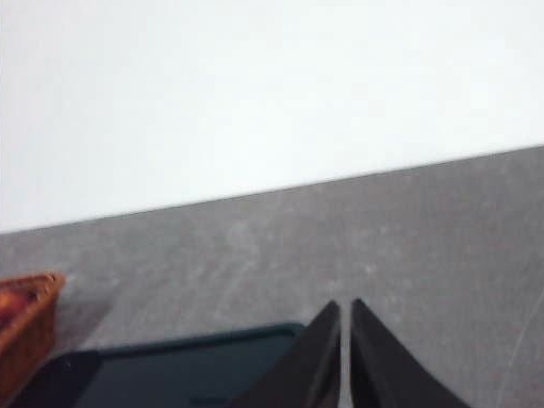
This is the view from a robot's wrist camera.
In the gripper's forward direction, the gap from the tips to the black plate at (175, 389) measures 21.6 centimeters.
For the TCP to aim directly at the black plate at (175, 389), the required in-plane correction is 14.1 centimeters to the left and 22.2 centimeters down.
